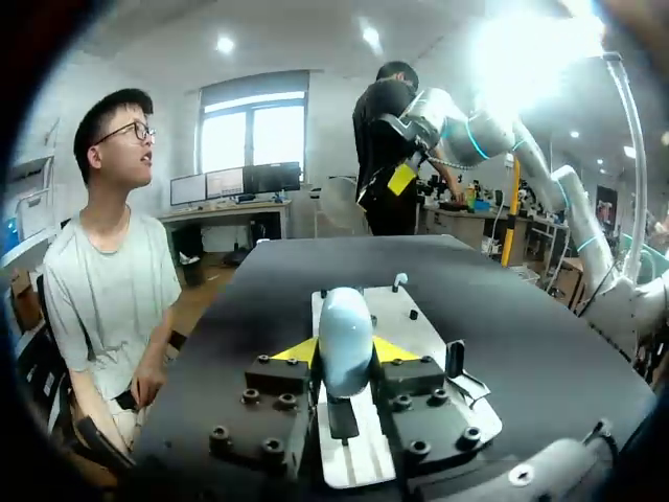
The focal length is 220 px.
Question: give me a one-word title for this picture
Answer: robotics

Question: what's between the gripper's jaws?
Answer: a smooth, rounded pale blue object is between the jaws.

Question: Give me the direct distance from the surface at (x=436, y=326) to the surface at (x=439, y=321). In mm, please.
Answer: 14

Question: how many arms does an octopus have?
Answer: an octopus has eight arms.

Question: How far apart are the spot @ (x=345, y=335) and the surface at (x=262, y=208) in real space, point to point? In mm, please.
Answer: 2043

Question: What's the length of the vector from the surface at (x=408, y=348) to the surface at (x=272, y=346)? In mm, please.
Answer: 166

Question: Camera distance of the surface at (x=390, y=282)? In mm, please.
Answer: 413

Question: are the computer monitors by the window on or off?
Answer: the two on the left look lit up, while the one on the right looks dark.

